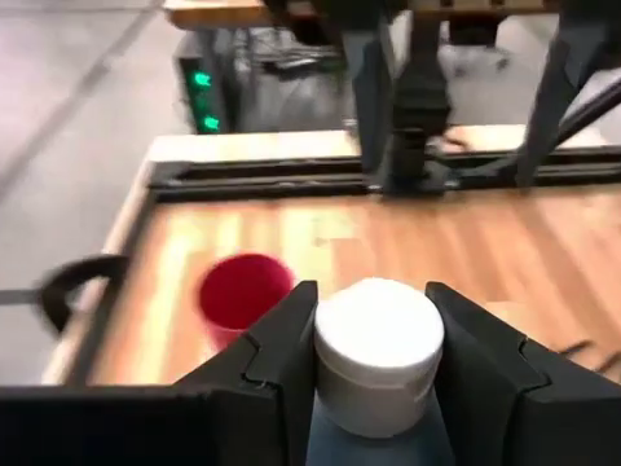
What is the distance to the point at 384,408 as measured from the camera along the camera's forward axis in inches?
3.23

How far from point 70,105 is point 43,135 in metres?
0.37

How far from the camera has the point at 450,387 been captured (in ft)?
0.27

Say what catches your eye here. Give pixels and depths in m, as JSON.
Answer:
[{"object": "red cup", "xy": [243, 290], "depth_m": 0.361}]

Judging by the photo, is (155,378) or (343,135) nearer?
(155,378)

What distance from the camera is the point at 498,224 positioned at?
21.68 inches

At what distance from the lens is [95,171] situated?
2.22 meters

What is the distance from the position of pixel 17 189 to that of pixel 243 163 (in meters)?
1.98

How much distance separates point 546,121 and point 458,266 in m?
0.37

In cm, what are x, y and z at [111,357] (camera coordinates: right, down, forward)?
(-19.8, 12.5, 42.8)

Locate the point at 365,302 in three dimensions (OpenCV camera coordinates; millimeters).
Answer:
(12, 15, 91)

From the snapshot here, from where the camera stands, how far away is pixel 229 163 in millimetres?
651

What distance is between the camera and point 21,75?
3129 mm

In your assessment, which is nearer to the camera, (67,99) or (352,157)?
(352,157)

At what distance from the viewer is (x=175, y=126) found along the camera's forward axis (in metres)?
2.55

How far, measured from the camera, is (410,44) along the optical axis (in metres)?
0.49

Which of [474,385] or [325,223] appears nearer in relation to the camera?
[474,385]

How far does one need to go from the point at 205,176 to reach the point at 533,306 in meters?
0.48
